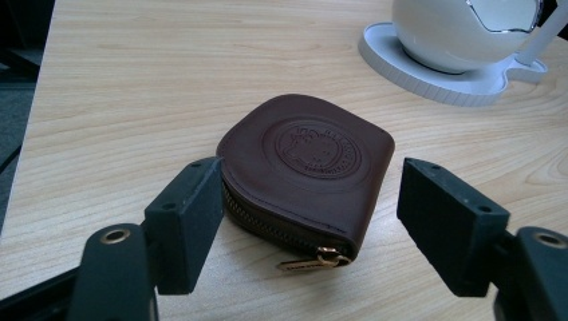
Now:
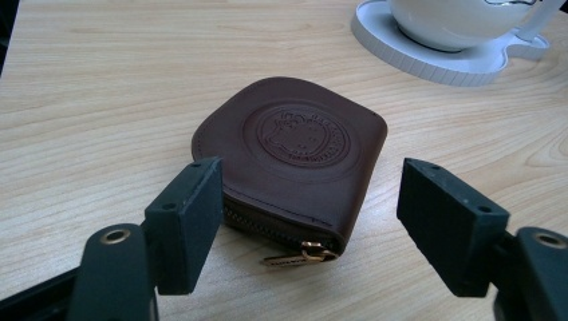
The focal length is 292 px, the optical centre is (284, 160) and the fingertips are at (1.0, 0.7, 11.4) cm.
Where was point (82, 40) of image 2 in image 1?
[108, 55]
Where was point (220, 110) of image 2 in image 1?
[241, 123]
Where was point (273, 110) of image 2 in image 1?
[290, 125]
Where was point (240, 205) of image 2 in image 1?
[261, 211]
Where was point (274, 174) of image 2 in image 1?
[292, 184]
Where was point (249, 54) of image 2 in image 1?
[263, 71]
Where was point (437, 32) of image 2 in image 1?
[440, 55]
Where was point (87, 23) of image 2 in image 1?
[113, 39]
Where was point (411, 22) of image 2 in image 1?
[416, 44]
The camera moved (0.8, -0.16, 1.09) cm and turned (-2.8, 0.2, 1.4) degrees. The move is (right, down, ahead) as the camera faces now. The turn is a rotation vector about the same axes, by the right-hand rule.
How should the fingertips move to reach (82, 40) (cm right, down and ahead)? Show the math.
Same point in image 1: (108, 55)
Lens distortion: small
Corrected for the turn = (108, 55) rotated by (2.8, -0.2, -1.4) degrees = (101, 43)
Parallax in x = 101 - 82 = 19 px
Pixels from centre = 101 - 284 = -183 px
Depth = (focal length × move right - pixels from centre × move ahead) / parallax = (292 × 0.8 - (-183) × 1.09) / 19 = (233.6 - (-199.47)) / 19 = 433.07 / 19 = 22.8 cm
Right of the camera ≈ -16.0 cm
Down from the camera ≈ -9.5 cm
Offset = (right, down, depth) - fingertips = (-16.0, -9.5, 22.8) - (1.0, 0.7, 11.4) = (-17.0, -10.2, 11.4) cm
If I closed now, would that point be between the fingertips? no
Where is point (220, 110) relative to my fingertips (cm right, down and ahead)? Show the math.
Same point in image 1: (241, 123)
Lens distortion: small
Corrected for the turn = (241, 123) rotated by (2.8, -0.2, -1.4) degrees = (239, 109)
Parallax in x = 239 - 220 = 19 px
Pixels from centre = 239 - 284 = -45 px
Depth = (focal length × move right - pixels from centre × move ahead) / parallax = (292 × 0.8 - (-45) × 1.09) / 19 = (233.6 - (-49.05)) / 19 = 282.65 / 19 = 14.9 cm
Right of the camera = (x - centre x) × depth / focal length = (220 - 284) × 14.9 / 292 = -3.3 cm
Down from the camera = (y - centre y) × depth / focal length = (110 - 160) × 14.9 / 292 = -2.6 cm
Offset = (right, down, depth) - fingertips = (-3.3, -2.6, 14.9) - (1.0, 0.7, 11.4) = (-4.3, -3.3, 3.5) cm
If I closed now, would that point be between the fingertips? no
